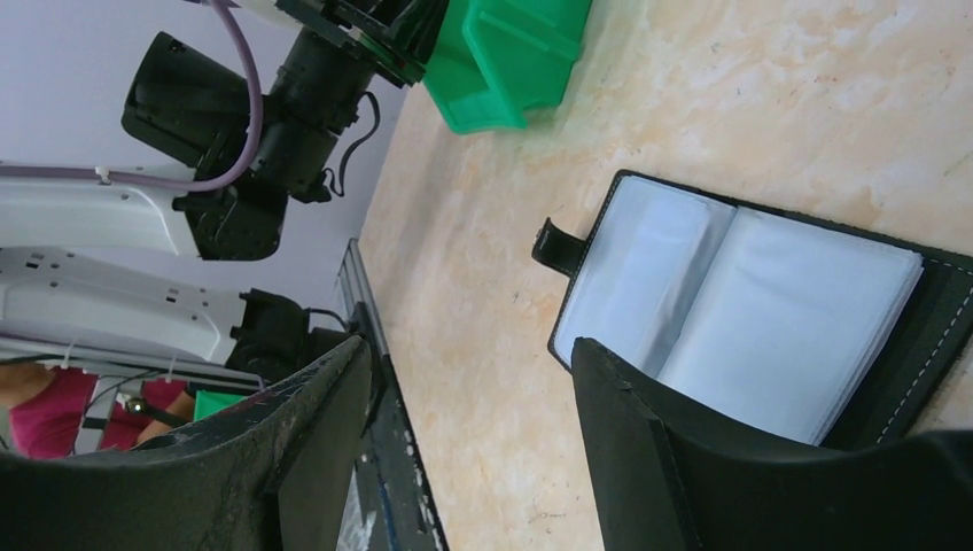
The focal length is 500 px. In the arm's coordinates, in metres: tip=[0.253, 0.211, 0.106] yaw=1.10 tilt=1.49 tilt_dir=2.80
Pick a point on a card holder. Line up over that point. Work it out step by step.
Card holder: pixel (920, 350)
Going straight down, the gripper lands at: (688, 398)
Offset right in the picture ≈ 0.077 m
Offset up in the picture ≈ -0.011 m (measured parallel to the ground, though from here the point appears above the landing spot)
Picture right, in the arm's axes = (cos(yaw), sin(yaw)) = (cos(1.10), sin(1.10)) = (0.454, 0.891)
Picture up, in the arm's axes = (-sin(yaw), cos(yaw)) = (-0.891, 0.454)
Move = offset right · picture right + offset up · picture up = 0.077 · (0.454, 0.891) + (-0.011) · (-0.891, 0.454) = (0.045, 0.064) m
Goal = tip + move = (0.253, 0.211) + (0.045, 0.064) = (0.298, 0.275) m
Length of the move = √(0.045² + 0.064²) = 0.078 m
Lined up before moving (within 0.02 m)? 0.078 ≥ 0.02, so no
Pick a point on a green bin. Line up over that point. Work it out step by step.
Green bin: pixel (508, 46)
Going straight down, the gripper lands at: (688, 398)
Offset right in the picture ≈ -0.027 m
Offset up in the picture ≈ 0.213 m
Picture right, in the arm's axes = (cos(yaw), sin(yaw)) = (cos(1.10), sin(1.10)) = (0.454, 0.891)
Picture up, in the arm's axes = (-sin(yaw), cos(yaw)) = (-0.891, 0.454)
Move = offset right · picture right + offset up · picture up = -0.027 · (0.454, 0.891) + 0.213 · (-0.891, 0.454) = (-0.202, 0.073) m
Goal = tip + move = (0.253, 0.211) + (-0.202, 0.073) = (0.051, 0.284) m
Length of the move = √((-0.202)² + 0.073²) = 0.215 m
Lined up before moving (within 0.02 m)? 0.215 ≥ 0.02, so no
